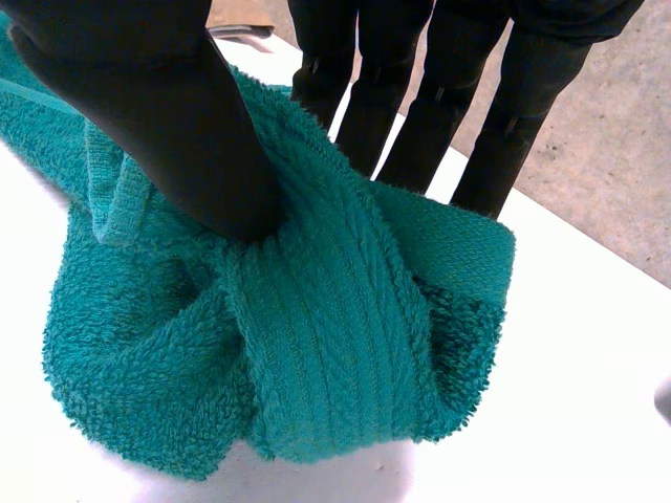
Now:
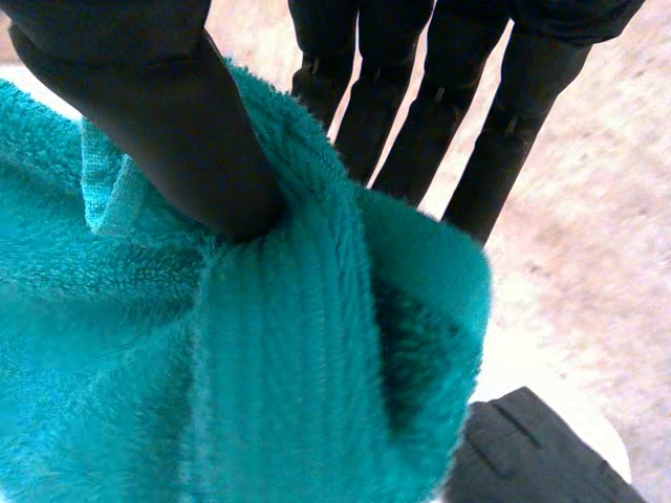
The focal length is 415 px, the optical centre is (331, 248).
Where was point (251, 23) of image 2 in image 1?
out of view
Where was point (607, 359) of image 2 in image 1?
out of view
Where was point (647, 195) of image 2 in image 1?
out of view
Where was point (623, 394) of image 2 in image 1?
out of view
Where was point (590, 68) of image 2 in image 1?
out of view
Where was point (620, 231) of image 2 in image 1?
out of view
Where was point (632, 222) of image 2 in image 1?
out of view
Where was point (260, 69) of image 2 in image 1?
hidden
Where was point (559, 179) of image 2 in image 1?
out of view
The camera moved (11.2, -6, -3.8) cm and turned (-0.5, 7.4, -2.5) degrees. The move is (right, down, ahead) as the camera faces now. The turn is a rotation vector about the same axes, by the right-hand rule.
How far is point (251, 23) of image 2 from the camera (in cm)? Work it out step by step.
In image 1: out of view, so can't triangulate
Depth by eye: about 75.3 cm
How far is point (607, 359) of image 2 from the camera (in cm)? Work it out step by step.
In image 1: out of view, so can't triangulate
Depth by eye: about 58.0 cm
